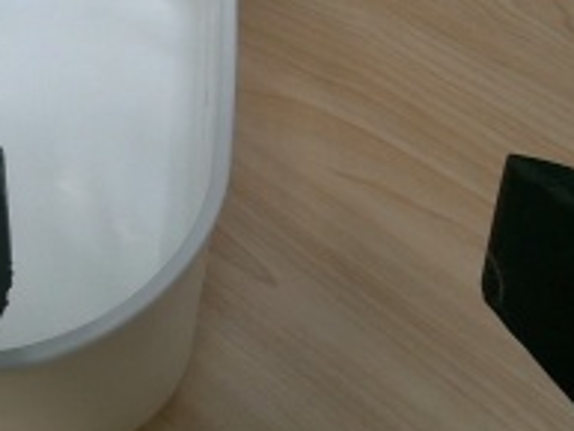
(1) Point x=218, y=402 and point x=123, y=129: which one is nearer to the camera? Tell me briefly.
Solution: Should be point x=218, y=402.
(2) What's the extra depth of point x=483, y=164 beyond point x=510, y=283 (inches)? A rough figure will do. Tell me briefly.
Solution: The gap is 5 inches.
(3) Range to point x=542, y=150 (inches)? A rough figure will do. Tell me briefly.
Solution: 9 inches from the camera.
(4) In this picture, how far from the camera is point x=420, y=239 (inches)? A rough figure will do. Tell me briefly.
Solution: Close to 8 inches.
(5) Quick one: depth of point x=530, y=367 (inches)? A rough figure will do. Tell me briefly.
Solution: I'd estimate 8 inches.
